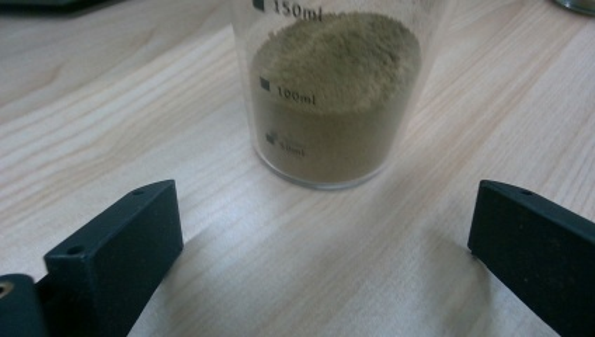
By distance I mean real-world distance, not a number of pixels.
The spot at (407,254) and the spot at (483,287) are 1.8 centimetres apart.
The distance separating the spot at (171,197) and the spot at (489,273) is roughly 7.6 centimetres.
Measured from the camera, the spot at (31,159) is 9.2 centimetres away.
